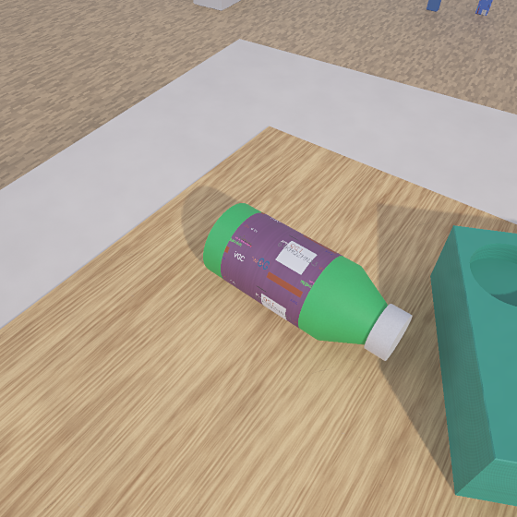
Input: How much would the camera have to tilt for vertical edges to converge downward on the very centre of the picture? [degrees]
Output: 43
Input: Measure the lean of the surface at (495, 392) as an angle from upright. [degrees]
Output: 90
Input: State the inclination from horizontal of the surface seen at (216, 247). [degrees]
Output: 59
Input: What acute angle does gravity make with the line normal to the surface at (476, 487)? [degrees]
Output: 90
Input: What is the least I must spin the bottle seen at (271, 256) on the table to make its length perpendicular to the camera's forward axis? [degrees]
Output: 38
